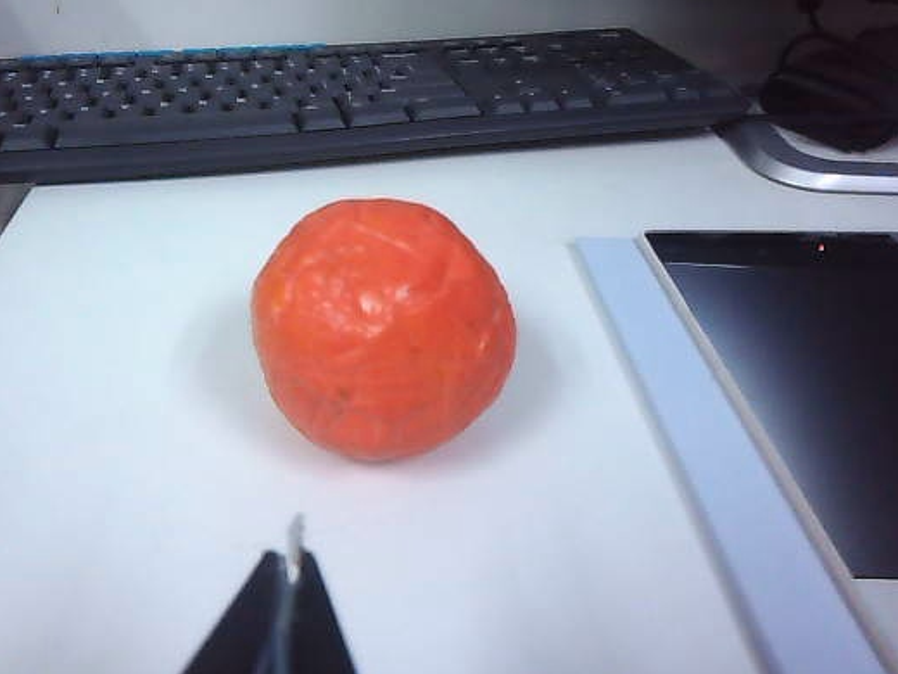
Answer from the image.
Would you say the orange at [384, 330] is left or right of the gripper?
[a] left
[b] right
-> [b]
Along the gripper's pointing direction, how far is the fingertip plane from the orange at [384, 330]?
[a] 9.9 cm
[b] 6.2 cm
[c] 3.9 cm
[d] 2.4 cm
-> [a]
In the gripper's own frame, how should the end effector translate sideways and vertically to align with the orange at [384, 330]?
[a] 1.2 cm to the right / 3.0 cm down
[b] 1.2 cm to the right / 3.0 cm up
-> [a]
